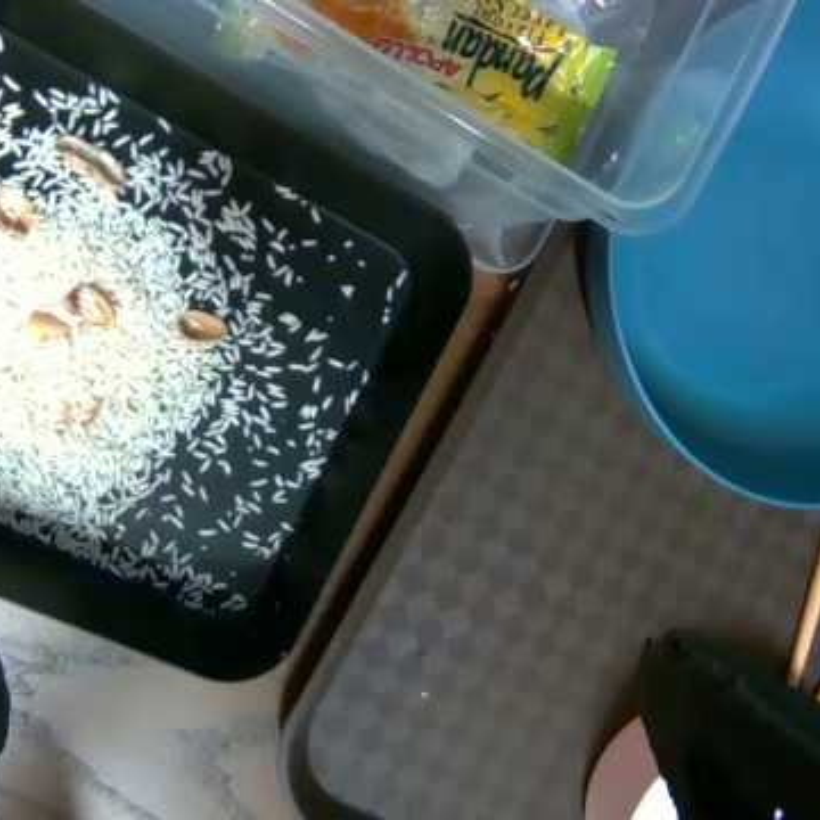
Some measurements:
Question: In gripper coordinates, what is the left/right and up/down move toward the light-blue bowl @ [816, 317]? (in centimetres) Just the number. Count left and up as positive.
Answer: -23.2, -3.8

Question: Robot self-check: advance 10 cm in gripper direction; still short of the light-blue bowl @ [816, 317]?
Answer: Yes

